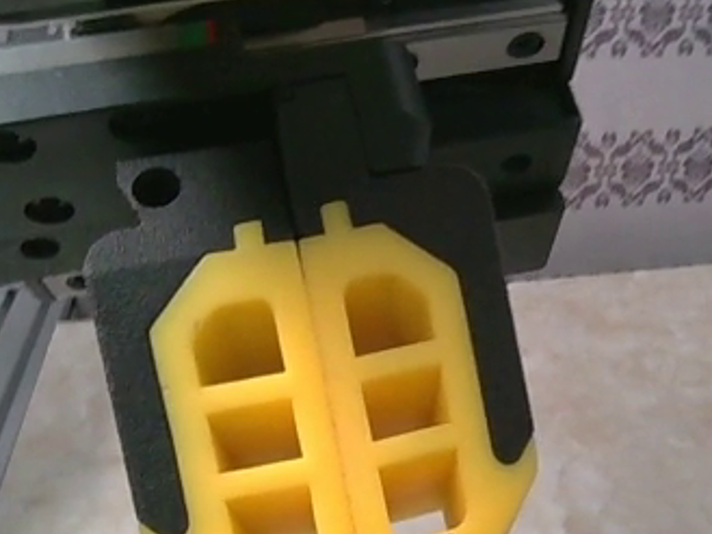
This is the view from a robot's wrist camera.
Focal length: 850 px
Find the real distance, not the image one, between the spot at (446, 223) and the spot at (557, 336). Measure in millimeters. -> 526 millimeters
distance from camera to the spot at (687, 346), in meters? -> 0.595 meters
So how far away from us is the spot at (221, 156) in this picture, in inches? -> 4.5 inches
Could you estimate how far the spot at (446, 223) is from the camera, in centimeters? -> 11.0 centimeters
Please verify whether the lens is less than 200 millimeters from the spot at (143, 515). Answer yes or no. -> yes
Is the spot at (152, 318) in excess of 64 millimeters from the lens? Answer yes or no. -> yes
